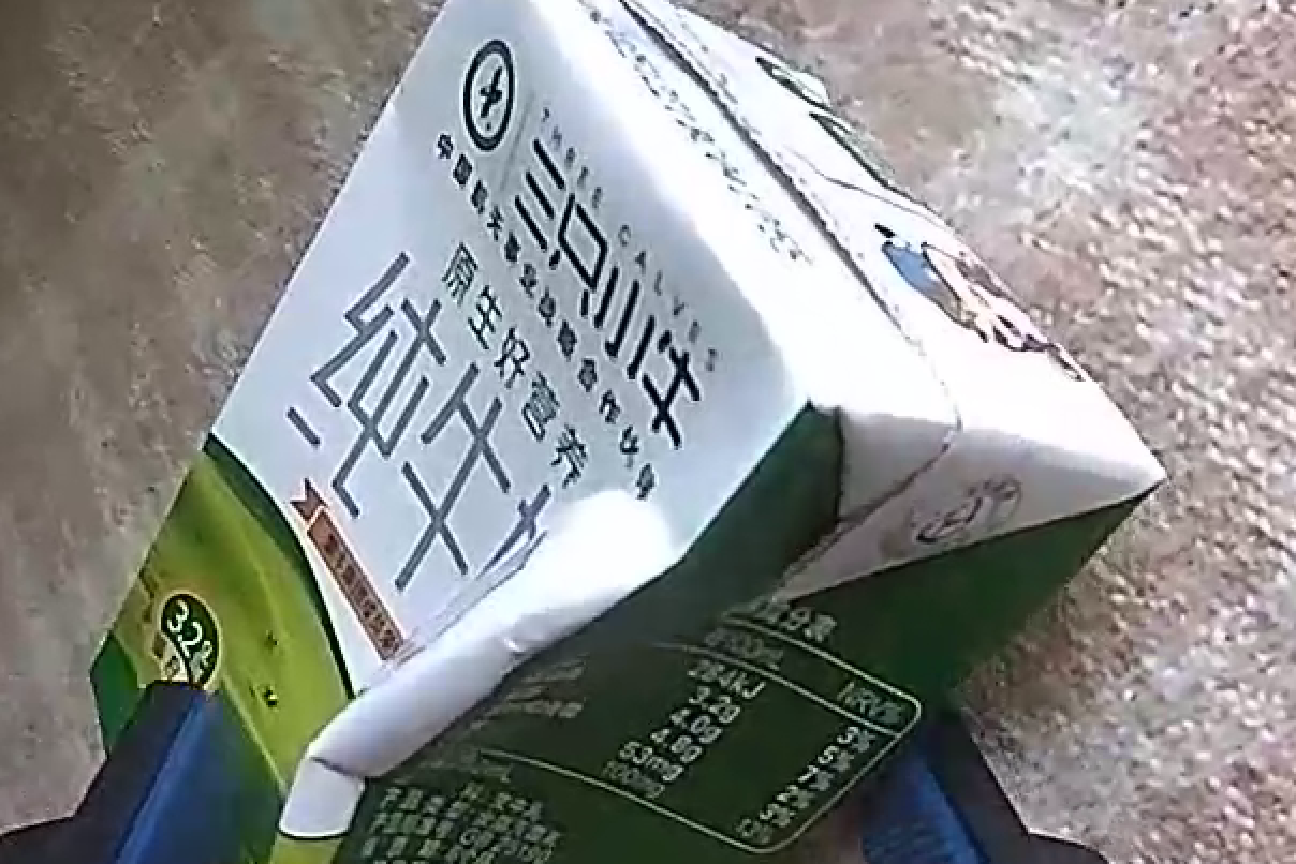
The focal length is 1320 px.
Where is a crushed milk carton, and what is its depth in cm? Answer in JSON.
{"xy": [627, 455], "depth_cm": 9.1}
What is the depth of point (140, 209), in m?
0.212
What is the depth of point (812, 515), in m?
0.085
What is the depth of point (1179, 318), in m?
0.101
